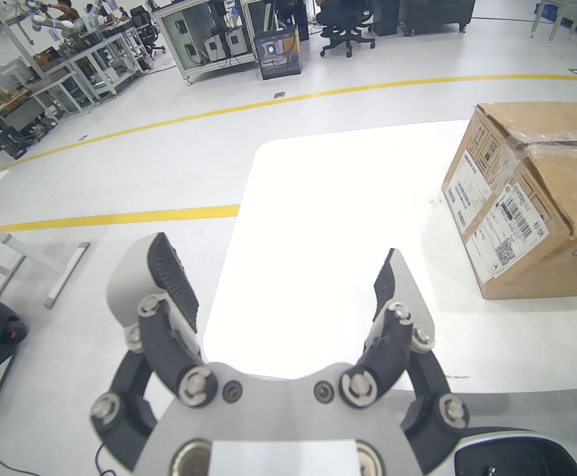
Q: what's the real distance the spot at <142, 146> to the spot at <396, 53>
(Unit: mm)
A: 3052 millimeters.
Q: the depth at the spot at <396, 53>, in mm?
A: 2353 millimeters.
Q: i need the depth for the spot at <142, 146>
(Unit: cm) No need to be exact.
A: 220 centimeters.
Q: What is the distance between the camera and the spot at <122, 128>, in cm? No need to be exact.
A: 261 centimeters.
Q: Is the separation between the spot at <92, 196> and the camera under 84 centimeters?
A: Nope.
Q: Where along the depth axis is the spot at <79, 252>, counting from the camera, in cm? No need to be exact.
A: 142 centimeters.
